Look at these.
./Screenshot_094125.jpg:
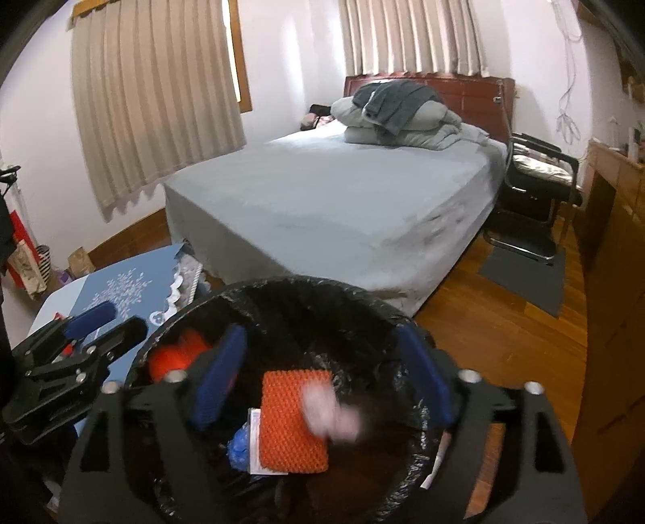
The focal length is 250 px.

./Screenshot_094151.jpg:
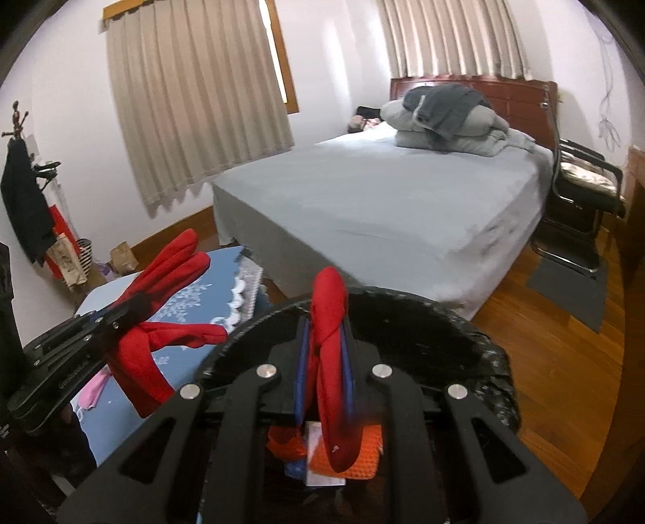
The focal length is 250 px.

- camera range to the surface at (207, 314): 36.5 centimetres.
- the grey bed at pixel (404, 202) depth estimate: 65.3 centimetres.
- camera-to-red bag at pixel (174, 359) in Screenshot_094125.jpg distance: 25.5 centimetres.
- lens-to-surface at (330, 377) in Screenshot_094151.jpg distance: 9.1 centimetres.
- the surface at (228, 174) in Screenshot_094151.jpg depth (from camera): 151.2 centimetres.
